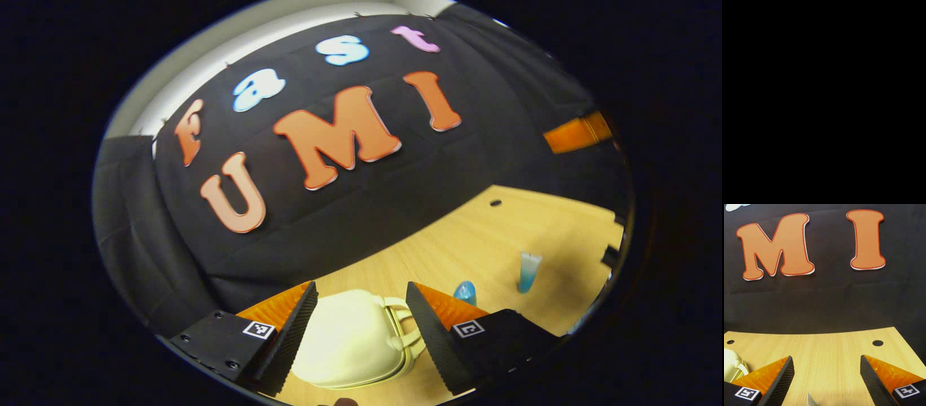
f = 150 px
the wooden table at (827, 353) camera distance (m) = 0.61
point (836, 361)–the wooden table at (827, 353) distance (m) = 0.08
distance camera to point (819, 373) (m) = 0.49
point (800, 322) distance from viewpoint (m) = 0.75
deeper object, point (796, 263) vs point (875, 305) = point (875, 305)
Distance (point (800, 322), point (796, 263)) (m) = 0.36
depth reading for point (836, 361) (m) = 0.55
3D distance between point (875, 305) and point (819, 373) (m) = 0.44
